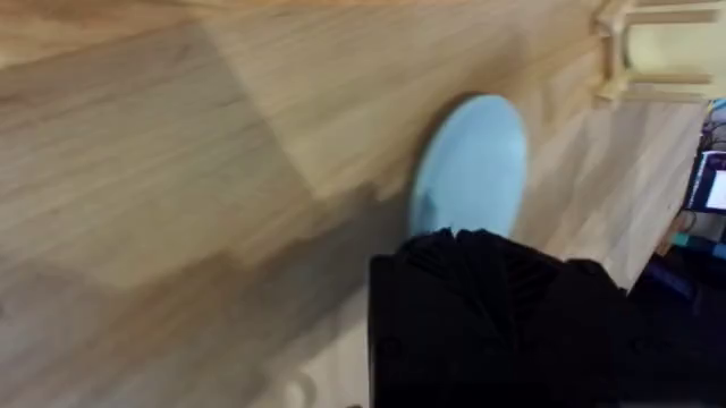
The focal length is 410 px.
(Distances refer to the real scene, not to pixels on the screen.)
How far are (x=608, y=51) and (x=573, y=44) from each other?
0.071 meters

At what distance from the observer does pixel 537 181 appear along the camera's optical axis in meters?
0.314

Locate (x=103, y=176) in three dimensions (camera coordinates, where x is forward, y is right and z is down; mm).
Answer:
(110, -68, -9)

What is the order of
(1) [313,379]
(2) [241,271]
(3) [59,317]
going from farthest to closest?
1. (1) [313,379]
2. (2) [241,271]
3. (3) [59,317]

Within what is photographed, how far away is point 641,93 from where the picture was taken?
352mm

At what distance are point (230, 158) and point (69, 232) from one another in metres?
0.049

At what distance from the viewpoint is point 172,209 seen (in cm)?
12.5

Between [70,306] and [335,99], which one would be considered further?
[335,99]

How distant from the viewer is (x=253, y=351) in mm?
160

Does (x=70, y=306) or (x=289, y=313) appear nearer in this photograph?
(x=70, y=306)

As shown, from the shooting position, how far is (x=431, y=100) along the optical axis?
20.1 centimetres

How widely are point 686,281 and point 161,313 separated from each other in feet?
5.374

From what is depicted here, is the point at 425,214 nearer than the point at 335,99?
No

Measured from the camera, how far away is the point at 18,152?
9.7 cm

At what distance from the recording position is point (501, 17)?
225 millimetres

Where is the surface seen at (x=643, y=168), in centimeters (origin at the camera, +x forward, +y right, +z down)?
(55.5, 38.2, -5.4)

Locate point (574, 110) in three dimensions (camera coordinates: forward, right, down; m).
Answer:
(0.331, 0.172, -0.078)

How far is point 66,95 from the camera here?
0.101 metres

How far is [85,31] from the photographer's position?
0.101 m

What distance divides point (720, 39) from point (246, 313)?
391 millimetres

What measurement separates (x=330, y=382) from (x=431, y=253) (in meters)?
0.084

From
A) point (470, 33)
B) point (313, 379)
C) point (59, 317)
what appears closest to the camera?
point (59, 317)

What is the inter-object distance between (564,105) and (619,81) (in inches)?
3.19
